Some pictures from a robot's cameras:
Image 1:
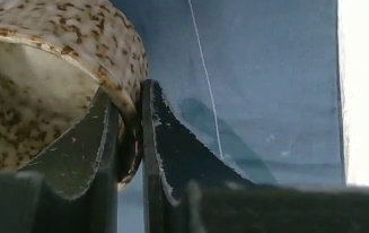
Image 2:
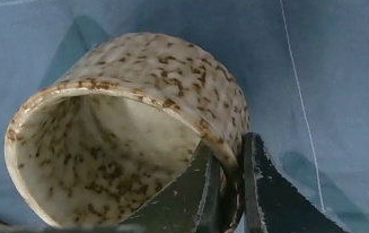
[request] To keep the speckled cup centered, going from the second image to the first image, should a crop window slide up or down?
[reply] up
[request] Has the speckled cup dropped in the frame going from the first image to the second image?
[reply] yes
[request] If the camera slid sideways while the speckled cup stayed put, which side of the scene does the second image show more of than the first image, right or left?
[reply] left
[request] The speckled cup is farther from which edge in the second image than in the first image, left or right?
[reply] left
